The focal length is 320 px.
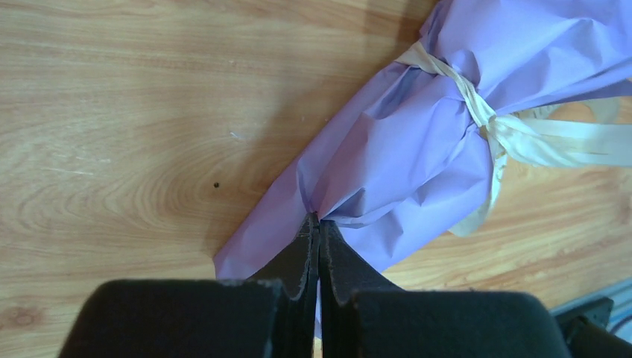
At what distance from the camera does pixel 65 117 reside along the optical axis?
0.13 metres

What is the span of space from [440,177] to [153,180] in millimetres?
147

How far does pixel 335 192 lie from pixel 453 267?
0.19 meters

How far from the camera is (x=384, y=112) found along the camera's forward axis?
0.15 m

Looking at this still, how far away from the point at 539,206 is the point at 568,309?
18.9cm

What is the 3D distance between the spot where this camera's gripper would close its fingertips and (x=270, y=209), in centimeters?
2.4

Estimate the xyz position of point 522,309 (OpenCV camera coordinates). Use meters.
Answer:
(0.020, 0.012, 0.031)

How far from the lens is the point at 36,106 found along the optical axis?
0.13 metres

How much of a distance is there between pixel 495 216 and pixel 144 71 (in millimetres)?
287

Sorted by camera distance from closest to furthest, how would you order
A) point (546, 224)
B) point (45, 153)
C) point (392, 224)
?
point (45, 153) < point (392, 224) < point (546, 224)

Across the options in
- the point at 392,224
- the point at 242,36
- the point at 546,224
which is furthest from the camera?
the point at 546,224

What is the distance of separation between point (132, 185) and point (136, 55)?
0.06m

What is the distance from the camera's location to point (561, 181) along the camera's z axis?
0.32 metres

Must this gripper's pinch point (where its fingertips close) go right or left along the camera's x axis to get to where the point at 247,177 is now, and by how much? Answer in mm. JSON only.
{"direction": "left", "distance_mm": 39}

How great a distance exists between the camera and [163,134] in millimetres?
150

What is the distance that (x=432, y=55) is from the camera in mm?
165

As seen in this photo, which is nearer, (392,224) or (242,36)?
(242,36)

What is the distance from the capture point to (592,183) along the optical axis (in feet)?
1.16

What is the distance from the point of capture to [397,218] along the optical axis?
0.584ft

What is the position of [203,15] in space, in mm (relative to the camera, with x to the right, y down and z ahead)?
(-54, -76, 146)

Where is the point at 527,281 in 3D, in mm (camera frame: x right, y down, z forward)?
(219, 106, 339)

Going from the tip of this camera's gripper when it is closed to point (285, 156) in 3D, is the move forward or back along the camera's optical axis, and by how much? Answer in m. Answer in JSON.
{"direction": "forward", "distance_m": 0.031}

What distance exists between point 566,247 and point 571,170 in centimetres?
9.6

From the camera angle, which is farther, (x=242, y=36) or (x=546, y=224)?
(x=546, y=224)

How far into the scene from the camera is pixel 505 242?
0.994 ft

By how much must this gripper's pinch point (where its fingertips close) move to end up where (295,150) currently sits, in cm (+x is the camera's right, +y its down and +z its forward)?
(-1.3, -3.5, 3.3)
